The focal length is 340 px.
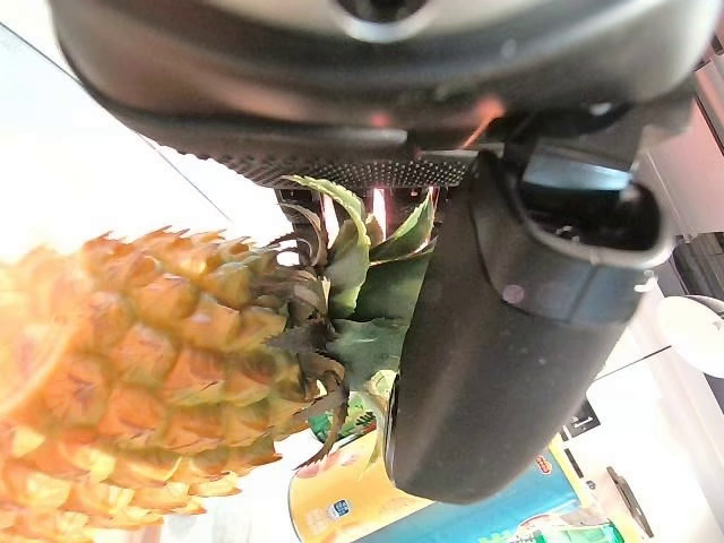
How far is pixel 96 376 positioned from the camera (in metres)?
0.075

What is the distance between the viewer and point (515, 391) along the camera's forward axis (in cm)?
6.0

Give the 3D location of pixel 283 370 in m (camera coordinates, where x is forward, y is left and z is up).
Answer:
(0.089, 0.025, -0.022)

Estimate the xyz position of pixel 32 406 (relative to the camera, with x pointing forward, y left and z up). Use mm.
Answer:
(71, 73, -25)

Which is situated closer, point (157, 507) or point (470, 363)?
point (470, 363)

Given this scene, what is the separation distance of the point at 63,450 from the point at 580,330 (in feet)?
0.348

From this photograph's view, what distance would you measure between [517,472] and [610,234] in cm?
5.9

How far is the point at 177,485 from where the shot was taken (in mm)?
87

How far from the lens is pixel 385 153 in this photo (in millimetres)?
60

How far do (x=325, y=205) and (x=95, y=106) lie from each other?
36.7 centimetres

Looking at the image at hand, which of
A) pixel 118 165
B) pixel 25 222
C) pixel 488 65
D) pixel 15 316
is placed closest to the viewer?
pixel 488 65

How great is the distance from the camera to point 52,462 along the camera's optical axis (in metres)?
0.073

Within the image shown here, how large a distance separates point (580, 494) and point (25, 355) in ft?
1.101

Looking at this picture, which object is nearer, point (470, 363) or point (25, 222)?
point (470, 363)

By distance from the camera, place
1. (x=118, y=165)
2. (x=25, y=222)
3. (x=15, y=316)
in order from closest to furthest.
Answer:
(x=15, y=316), (x=25, y=222), (x=118, y=165)

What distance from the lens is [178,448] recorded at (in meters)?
0.082

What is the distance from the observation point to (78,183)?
0.840 ft

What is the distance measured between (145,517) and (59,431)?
36mm

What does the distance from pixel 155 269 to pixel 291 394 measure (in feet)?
0.153

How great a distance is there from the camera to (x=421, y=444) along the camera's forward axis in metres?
0.077

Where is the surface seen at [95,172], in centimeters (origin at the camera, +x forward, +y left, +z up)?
(27.8, 23.1, 9.4)

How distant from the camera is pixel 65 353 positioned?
0.073 meters

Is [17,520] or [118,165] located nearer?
[17,520]
